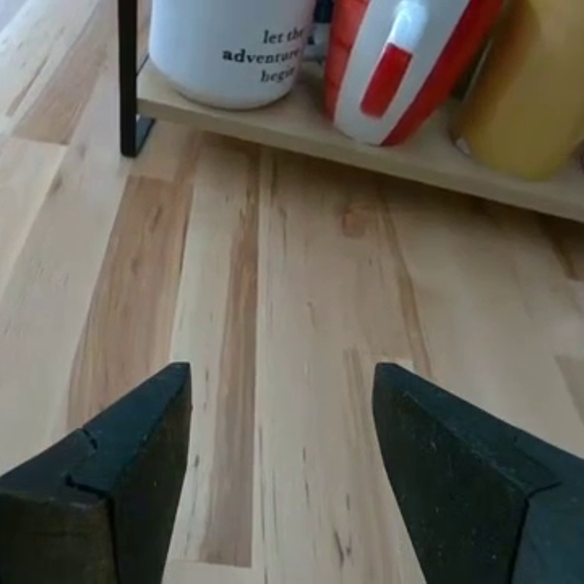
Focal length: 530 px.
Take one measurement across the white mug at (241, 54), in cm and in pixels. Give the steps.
True span: about 9.6 cm
Opposite edges: (150, 54), (300, 54)
Span in the image = 300 - 150 = 150 px
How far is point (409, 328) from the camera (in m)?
0.31
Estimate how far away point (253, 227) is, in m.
0.34
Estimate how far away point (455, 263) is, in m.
0.35
